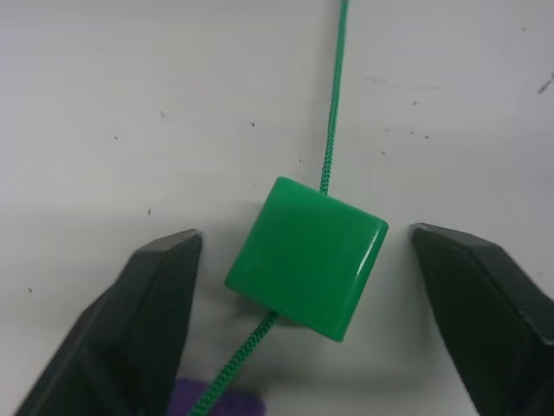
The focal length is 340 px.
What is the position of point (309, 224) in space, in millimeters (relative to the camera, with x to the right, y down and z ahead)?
(7, 4, 81)

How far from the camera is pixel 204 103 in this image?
0.375ft

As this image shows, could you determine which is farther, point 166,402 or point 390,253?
point 390,253

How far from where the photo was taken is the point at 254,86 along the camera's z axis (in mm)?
114

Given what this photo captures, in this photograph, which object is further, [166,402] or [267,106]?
[267,106]

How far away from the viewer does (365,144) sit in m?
0.107

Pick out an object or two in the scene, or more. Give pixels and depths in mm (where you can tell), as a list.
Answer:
- green block (306, 256): 80 mm
- purple block (216, 402)

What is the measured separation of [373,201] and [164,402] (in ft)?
0.251

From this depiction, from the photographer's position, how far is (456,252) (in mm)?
76

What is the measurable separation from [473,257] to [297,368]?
0.053 meters

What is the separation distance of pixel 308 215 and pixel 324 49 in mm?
64

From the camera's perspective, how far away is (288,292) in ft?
0.256

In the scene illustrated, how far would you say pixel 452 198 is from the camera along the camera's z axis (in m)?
0.102

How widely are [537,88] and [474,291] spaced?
0.081 m

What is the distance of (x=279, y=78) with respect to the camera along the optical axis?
11.3 centimetres

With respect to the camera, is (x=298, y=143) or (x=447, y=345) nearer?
(x=447, y=345)

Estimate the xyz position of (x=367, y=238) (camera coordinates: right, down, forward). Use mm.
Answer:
(21, 7, 80)

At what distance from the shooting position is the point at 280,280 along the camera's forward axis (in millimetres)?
79
